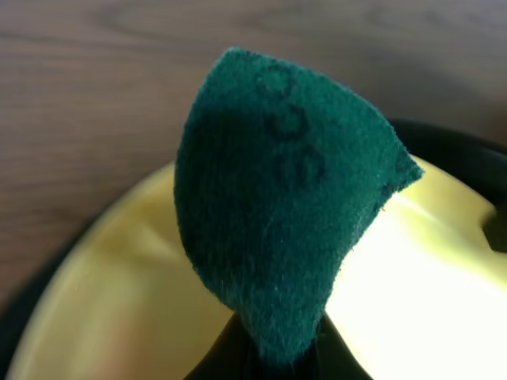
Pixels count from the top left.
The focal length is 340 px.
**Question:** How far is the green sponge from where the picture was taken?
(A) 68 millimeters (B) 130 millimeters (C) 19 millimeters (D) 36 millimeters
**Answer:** (A) 68 millimeters

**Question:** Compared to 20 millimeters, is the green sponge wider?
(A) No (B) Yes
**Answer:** (B) Yes

